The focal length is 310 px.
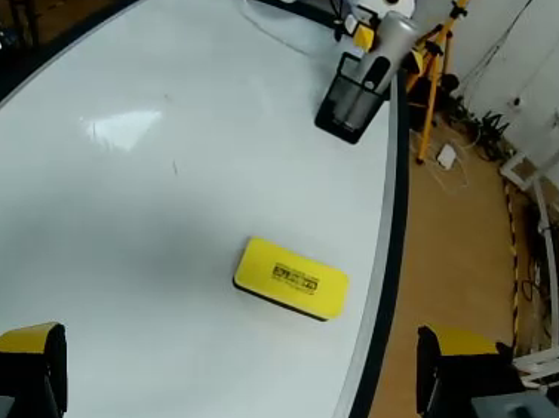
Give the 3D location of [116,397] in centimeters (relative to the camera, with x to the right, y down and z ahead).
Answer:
(-13.6, 16.9, 21.0)

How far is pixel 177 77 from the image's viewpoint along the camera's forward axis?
0.425 metres

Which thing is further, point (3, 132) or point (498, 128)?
point (498, 128)

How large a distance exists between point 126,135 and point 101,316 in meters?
0.222

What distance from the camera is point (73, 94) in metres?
0.356

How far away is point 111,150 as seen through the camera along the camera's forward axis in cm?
33.2

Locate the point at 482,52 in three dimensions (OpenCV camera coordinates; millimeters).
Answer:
(1682, -1206, 1891)

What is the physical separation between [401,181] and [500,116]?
2.653m

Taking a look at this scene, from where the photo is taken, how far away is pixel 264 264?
0.295 metres

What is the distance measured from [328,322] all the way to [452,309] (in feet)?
4.480

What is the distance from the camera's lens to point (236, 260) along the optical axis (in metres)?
0.312

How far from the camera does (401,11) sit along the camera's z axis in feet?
1.143

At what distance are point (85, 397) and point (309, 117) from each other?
0.451 meters

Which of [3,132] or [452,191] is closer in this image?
[3,132]

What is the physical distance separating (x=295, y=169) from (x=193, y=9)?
45.0cm

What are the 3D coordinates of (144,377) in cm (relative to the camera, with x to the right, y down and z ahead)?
(-11.4, 15.1, 22.9)

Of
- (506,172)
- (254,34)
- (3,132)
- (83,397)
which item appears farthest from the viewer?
(506,172)

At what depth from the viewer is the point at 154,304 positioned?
265mm

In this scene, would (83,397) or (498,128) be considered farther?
(498,128)

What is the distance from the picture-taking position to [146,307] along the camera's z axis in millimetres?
261

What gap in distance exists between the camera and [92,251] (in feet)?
0.882

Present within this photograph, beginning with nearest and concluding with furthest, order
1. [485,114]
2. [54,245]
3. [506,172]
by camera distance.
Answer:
[54,245], [506,172], [485,114]

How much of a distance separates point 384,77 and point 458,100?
2421 millimetres
